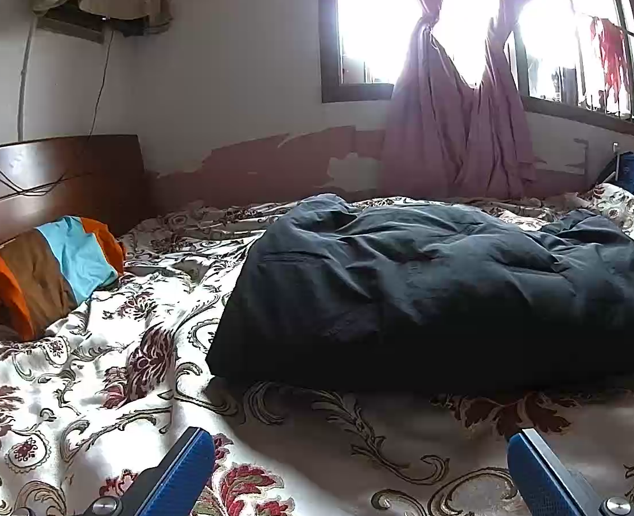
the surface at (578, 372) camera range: 9.3 in
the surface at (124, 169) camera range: 52.7 in
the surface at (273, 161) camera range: 59.0 in
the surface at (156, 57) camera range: 54.2 in
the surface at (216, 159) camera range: 59.7 in
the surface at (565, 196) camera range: 48.0 in
